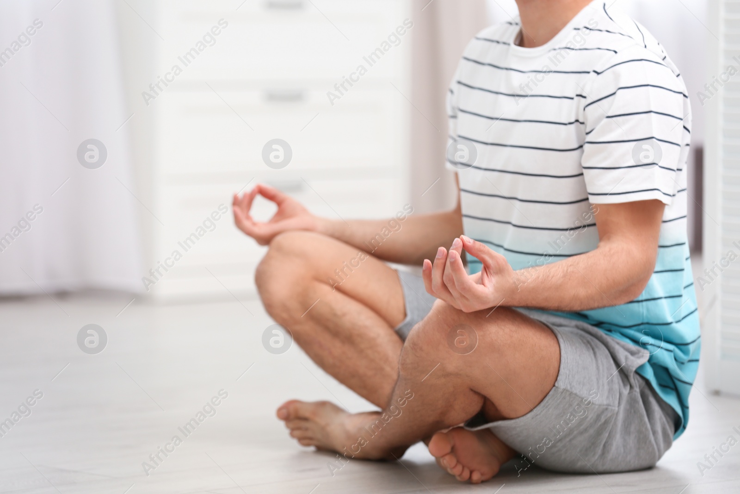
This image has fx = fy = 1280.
(1) Is the gray shorts less than 14 ft from the camera?
(A) Yes
(B) No
Solution: A
(2) How far is the drawer located at column 285, row 120 from me, looking through this camera?
(A) 12 ft
(B) 5 ft
(C) 8 ft
(D) 3 ft
Solution: A
(3) Relative to the camera, is pixel column 739, row 106 farther off than pixel column 566, row 131?
(A) Yes
(B) No
Solution: A
(4) Ranking pixel column 98, row 85 and pixel column 500, row 180 by distance from the camera, which comes out farther?
(A) pixel column 500, row 180
(B) pixel column 98, row 85
Solution: B
(5) What is the distance between the gray shorts located at column 578, row 401 and the drawer located at column 285, row 120, measured point to point?
(A) 2 ft
(B) 7 ft
(C) 4 ft
Solution: B
(6) Estimate how far pixel column 500, row 180 lies from pixel column 98, row 85 in the physical scene.
(A) 2 ft
(B) 3 ft
(C) 7 ft
Solution: C
